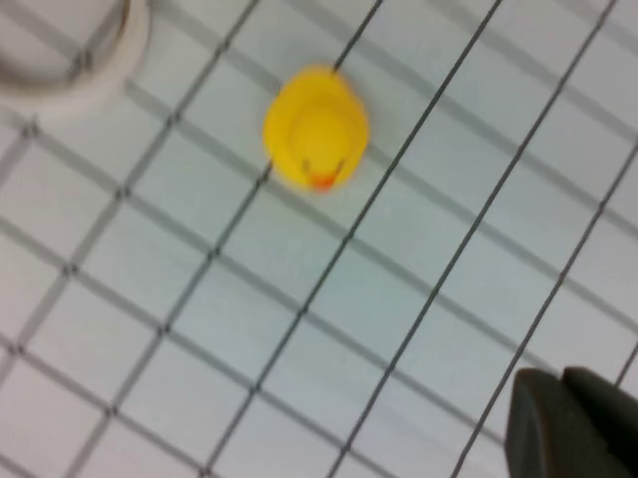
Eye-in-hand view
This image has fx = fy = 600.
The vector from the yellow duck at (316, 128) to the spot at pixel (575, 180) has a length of 0.142m.
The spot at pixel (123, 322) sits 0.277m from the camera.
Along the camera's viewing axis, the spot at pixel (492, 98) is 0.306m out.
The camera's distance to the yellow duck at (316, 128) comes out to 0.254m.
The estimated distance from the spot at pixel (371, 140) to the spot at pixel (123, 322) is 0.146m.
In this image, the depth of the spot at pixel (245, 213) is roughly 0.287m.
